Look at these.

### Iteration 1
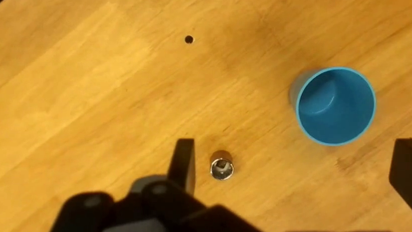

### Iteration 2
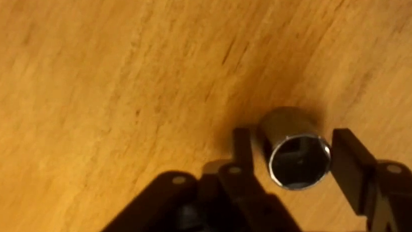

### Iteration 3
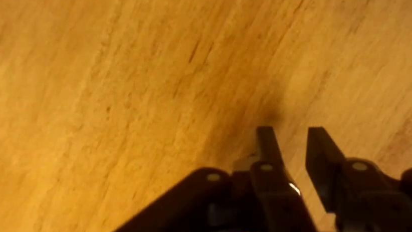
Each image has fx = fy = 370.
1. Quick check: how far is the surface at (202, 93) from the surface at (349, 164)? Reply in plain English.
7.3 centimeters
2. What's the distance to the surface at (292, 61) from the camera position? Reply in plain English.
The surface at (292, 61) sits about 16.7 centimeters away.
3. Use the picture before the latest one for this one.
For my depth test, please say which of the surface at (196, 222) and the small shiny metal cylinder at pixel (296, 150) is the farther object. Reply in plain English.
The small shiny metal cylinder at pixel (296, 150), by depth.
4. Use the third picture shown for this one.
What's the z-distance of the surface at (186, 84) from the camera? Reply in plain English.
It's about 16.7 centimeters away.
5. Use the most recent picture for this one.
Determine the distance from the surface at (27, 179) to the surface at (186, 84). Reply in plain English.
Estimated: 8.7 centimeters.
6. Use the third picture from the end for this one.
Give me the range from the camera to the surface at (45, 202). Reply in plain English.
Estimated at 45.7 centimeters.
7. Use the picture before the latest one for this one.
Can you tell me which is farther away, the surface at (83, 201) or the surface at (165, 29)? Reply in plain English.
The surface at (83, 201) is further.
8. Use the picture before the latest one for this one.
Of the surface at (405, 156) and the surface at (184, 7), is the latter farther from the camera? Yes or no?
no
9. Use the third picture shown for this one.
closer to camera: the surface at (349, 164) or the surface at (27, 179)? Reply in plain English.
It's the surface at (349, 164).
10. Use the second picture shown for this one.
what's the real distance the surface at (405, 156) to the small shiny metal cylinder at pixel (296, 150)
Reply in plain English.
Roughly 6.3 centimeters.
